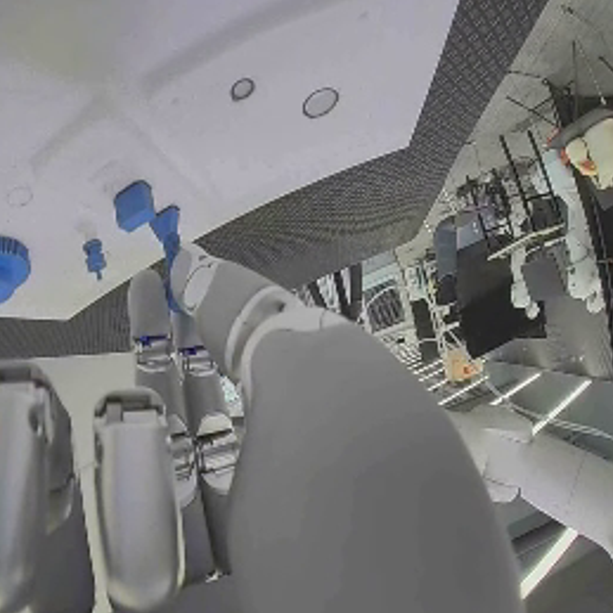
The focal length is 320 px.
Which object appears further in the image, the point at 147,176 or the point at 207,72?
the point at 147,176

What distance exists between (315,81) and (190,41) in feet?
0.23

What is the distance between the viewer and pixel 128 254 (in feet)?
0.82

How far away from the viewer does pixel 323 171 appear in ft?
0.84

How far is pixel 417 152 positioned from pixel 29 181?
308mm

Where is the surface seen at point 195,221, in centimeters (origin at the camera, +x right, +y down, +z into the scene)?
(-8.5, -5.6, 24.0)

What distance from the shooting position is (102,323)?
0.37 meters

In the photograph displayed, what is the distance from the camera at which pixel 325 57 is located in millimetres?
150

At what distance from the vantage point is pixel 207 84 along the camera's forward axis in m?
0.14

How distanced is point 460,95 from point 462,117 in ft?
0.12

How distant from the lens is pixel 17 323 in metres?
0.24

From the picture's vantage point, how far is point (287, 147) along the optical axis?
0.21 metres

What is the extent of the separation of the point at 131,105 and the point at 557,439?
54.2cm

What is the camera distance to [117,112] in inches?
4.91

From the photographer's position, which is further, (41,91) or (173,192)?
(173,192)

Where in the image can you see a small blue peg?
[169,226]

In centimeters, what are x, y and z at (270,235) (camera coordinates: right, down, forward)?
(-3.8, -6.3, 35.2)
